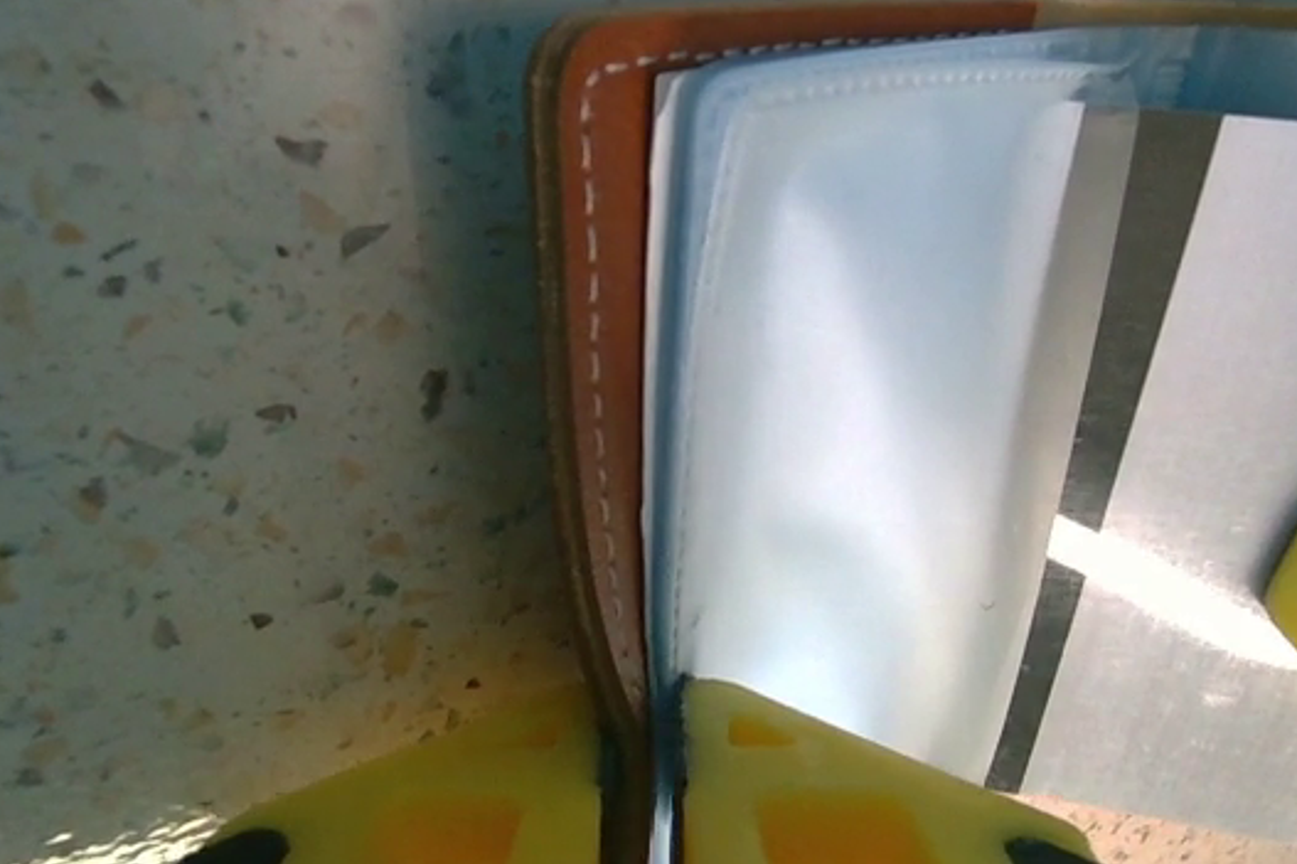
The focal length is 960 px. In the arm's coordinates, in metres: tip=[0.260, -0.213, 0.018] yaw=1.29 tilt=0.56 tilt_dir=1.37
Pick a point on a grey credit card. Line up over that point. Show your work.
Grey credit card: pixel (1234, 459)
Spot straight below the gripper: (599, 679)
Error right in the image ≈ 0.065 m
Error up in the image ≈ 0.020 m
Image right, in the arm's axes = (cos(yaw), sin(yaw)) = (cos(1.29), sin(1.29)) = (0.277, 0.961)
Image up, in the arm's axes = (-sin(yaw), cos(yaw)) = (-0.961, 0.277)
Move = error right × image right + error up × image up = 0.065 × (0.277, 0.961) + 0.020 × (-0.961, 0.277) = (-0.001, 0.068) m
New position = tip + move = (0.260, -0.213) + (-0.001, 0.068) = (0.259, -0.145) m
Distance to move = √((-0.001)² + 0.068²) = 0.068 m
Lined up before moving (within 0.02 m)? 0.068 ≥ 0.02, so no
